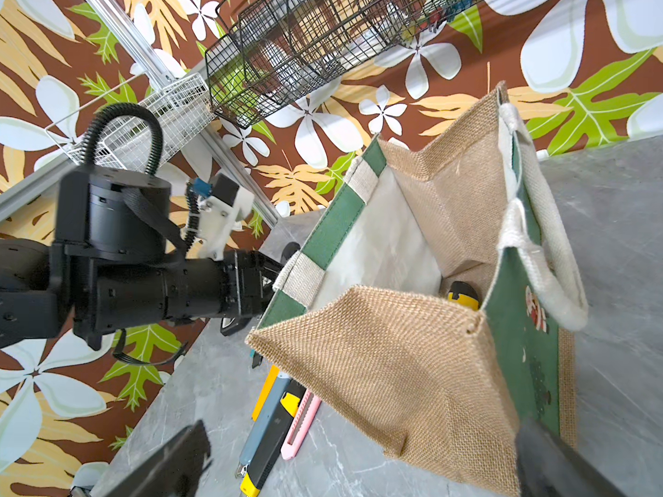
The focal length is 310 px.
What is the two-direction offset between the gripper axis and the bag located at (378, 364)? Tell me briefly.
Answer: Shift 1.7 centimeters to the right and 8.4 centimeters down.
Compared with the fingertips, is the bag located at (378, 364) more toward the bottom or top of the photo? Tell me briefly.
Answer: The bag located at (378, 364) is closer to the top edge than the fingertips.
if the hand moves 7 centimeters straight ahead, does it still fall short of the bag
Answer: Yes.
